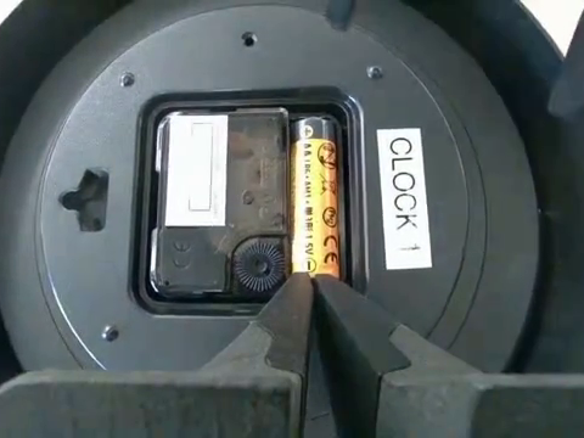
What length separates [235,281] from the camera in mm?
104

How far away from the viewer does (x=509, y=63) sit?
0.379 feet

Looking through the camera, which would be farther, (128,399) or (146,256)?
(146,256)

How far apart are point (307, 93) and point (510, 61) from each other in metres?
0.059

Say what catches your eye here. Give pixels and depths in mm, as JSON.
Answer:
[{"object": "clock", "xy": [248, 219], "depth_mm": 106}, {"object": "grooved black knob", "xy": [260, 267], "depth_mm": 104}, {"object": "battery", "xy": [319, 225], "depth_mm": 105}, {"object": "rectangular movement housing", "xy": [217, 201], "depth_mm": 107}]

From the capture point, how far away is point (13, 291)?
0.112 metres

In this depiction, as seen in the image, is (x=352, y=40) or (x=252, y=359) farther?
(x=352, y=40)

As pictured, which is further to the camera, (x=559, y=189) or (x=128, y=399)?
(x=559, y=189)

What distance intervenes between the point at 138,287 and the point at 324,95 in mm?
75

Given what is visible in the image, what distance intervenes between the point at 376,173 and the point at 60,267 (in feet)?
0.302

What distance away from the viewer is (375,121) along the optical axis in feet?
0.367

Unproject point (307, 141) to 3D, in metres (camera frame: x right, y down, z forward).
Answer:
(0.004, -0.021, 0.110)

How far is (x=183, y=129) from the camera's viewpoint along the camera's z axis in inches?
4.39

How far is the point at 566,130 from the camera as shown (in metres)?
0.111

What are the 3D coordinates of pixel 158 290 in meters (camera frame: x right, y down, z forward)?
(-0.036, 0.019, 0.105)

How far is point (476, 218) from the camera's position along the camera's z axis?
0.114 m

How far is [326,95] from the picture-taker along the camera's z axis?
0.374 feet

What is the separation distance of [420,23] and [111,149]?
0.329ft
